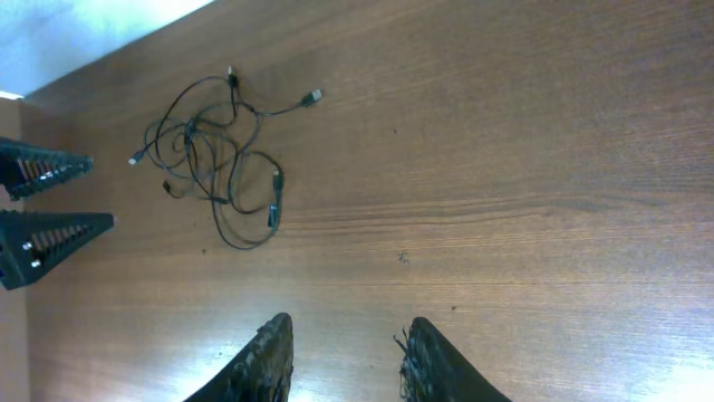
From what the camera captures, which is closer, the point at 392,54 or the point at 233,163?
the point at 392,54

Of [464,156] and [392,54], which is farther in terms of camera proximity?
[392,54]

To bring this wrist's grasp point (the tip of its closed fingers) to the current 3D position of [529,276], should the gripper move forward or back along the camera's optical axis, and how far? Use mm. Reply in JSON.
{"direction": "forward", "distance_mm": 301}

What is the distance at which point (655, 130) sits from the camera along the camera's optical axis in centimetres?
35.0

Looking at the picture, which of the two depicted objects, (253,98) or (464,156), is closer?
(464,156)

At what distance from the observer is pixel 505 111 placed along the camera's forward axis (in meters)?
0.41

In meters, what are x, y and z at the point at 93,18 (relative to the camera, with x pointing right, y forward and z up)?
(-0.469, 0.644, 0.327)

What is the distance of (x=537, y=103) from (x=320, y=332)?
0.40m

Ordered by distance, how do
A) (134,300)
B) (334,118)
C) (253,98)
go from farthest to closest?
(134,300) → (253,98) → (334,118)

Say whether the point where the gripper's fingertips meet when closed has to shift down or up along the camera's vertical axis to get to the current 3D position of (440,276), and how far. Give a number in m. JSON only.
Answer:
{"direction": "down", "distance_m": 0.057}

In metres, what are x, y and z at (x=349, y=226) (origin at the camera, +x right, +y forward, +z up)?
(-0.006, 0.494, -0.035)

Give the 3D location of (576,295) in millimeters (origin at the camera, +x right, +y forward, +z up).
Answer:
(232, 375, -99)

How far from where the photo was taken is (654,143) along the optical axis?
35.0cm

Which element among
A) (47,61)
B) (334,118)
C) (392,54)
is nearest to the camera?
(392,54)

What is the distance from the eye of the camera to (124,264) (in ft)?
2.33

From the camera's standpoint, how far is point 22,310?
87.2 cm

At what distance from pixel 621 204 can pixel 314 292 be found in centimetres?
38.3

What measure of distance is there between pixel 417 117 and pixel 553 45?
0.542 ft

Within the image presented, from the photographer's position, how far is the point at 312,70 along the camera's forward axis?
527 millimetres

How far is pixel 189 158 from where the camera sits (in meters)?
0.64

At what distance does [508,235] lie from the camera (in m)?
0.41

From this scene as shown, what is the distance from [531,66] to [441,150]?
0.437ft

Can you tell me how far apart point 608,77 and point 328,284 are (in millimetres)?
408

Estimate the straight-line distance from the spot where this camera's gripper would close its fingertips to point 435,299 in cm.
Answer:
36.9

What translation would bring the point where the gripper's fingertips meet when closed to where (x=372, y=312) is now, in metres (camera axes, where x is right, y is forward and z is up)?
(0.024, 0.381, -0.112)

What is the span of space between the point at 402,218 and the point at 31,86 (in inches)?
38.36

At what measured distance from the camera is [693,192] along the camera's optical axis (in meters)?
0.34
